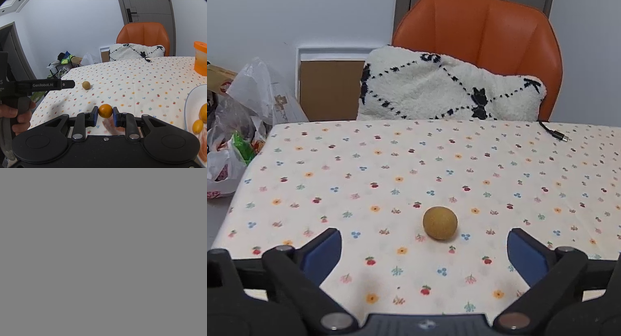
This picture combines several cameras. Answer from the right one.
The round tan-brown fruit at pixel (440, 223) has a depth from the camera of 230 millimeters.
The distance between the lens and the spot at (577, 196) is 299 millimeters.
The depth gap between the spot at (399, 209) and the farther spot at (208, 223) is 827 millimeters.
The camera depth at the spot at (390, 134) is 365 millimeters.
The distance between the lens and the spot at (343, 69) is 1403 millimeters.
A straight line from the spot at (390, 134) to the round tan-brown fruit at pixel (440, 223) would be 166 millimeters long.
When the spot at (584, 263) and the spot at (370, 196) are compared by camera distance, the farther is the spot at (370, 196).
